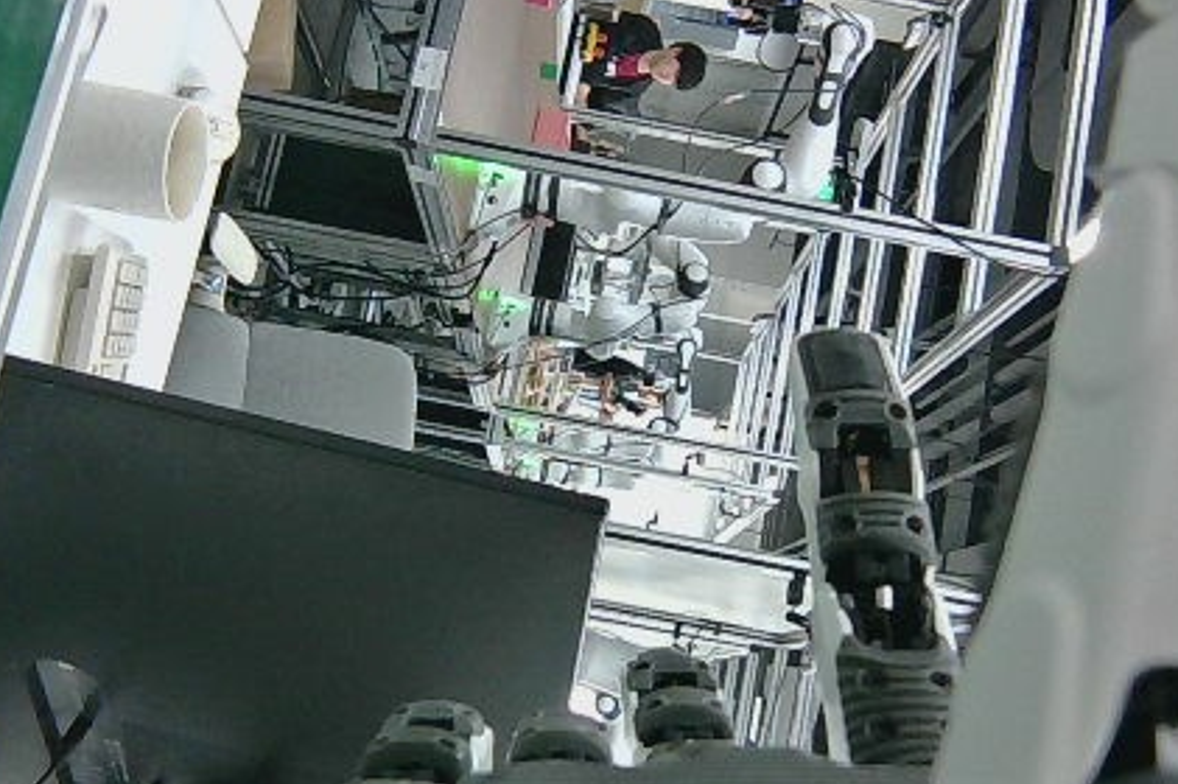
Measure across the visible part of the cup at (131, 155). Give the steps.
Actual size: about 8.0 cm
Endpoints: (120, 212), (144, 94)
Size in pixels = sqrt((144 - 120)^2 + (212 - 94)^2) = 120 px
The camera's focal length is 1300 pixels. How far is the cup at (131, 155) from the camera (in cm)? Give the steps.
Distance from the camera = focal length * actual size / size in pixels = 1300 * 8.0 / 120 = 86.7 cm
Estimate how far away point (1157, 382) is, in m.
0.091
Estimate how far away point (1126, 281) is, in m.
0.094
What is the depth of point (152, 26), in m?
1.011
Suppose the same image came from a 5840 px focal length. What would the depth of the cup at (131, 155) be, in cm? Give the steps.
Distance from the camera = focal length * actual size / size in pixels = 5840 * 8.0 / 120 = 389.3 cm
